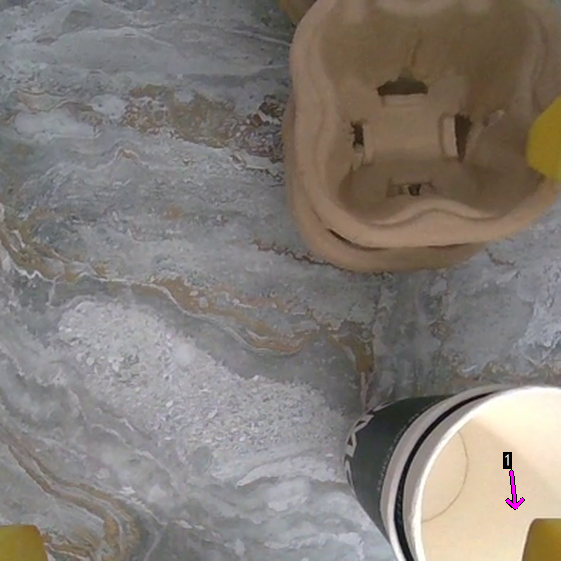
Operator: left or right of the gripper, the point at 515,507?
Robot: right
